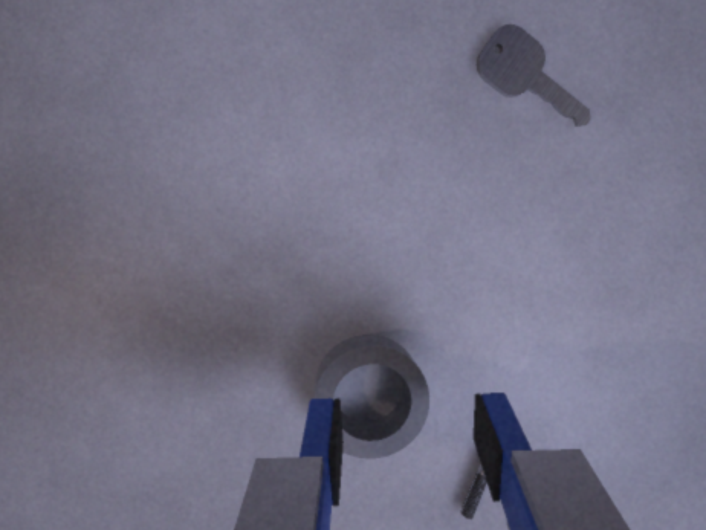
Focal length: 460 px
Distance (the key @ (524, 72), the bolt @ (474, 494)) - 18.5cm.
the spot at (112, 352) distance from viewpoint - 19.4cm.
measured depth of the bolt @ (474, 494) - 20.4cm.
